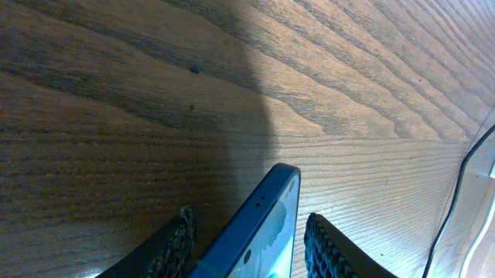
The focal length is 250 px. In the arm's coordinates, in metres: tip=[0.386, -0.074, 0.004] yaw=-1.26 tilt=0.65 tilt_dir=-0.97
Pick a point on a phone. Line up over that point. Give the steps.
Phone: pixel (250, 251)
Where the gripper would land: (247, 228)
Offset right in the image ~ -0.016 m
Offset up in the image ~ 0.013 m (measured in the arm's xy plane; from this camera angle, the point appears below the landing spot)
Image right, in the arm's axes = (cos(yaw), sin(yaw)) = (cos(-1.26), sin(-1.26)) = (0.306, -0.952)
Image up, in the arm's axes = (-sin(yaw), cos(yaw)) = (0.952, 0.306)
Move = offset right * image right + offset up * image up = -0.016 * (0.306, -0.952) + 0.013 * (0.952, 0.306) = (0.007, 0.019) m
Goal = tip + move = (0.386, -0.074) + (0.007, 0.019) = (0.393, -0.055) m
Distance to move = sqrt(0.007**2 + 0.019**2) = 0.02025 m
Lined up before the move (within 0.02 m)? 0.02025 >= 0.02, so no
